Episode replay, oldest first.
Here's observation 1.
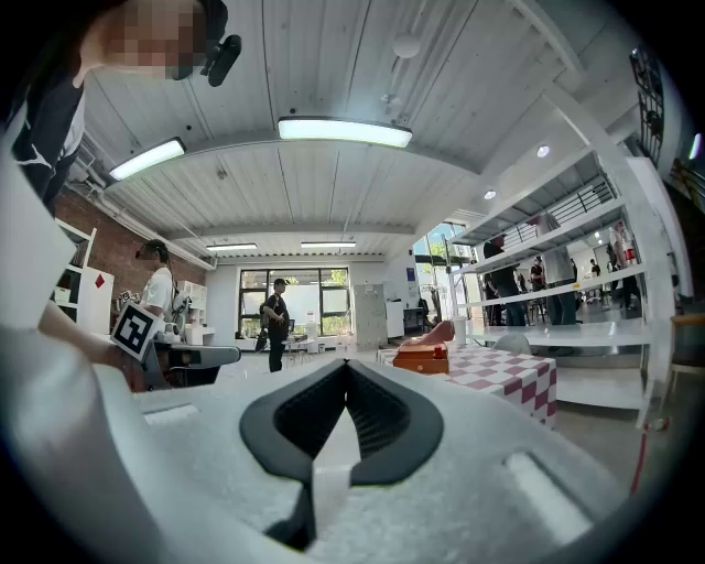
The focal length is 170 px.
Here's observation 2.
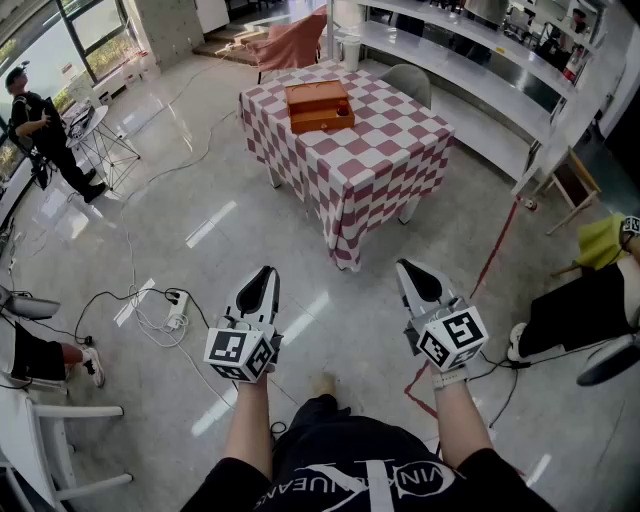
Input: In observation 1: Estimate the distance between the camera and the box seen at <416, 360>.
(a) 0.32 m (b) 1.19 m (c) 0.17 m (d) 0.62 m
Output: (d)
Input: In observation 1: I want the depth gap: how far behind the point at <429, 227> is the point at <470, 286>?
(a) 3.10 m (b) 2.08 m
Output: (a)
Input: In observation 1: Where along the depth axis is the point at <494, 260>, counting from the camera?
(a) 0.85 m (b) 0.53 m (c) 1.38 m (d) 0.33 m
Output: (c)
